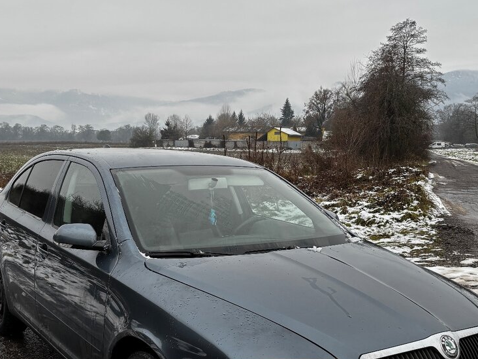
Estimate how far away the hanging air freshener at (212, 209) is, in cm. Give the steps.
Opposite edges: (213, 177), (212, 225)
Actual span: about 29.4 cm
Span in the image = sqrt((213 - 212)^2 + (225 - 177)^2) = 48 px
Focal length: about 580 px
Distance = focal length * actual span / span in the image = 580 * 29.4 / 48 = 355.2 cm
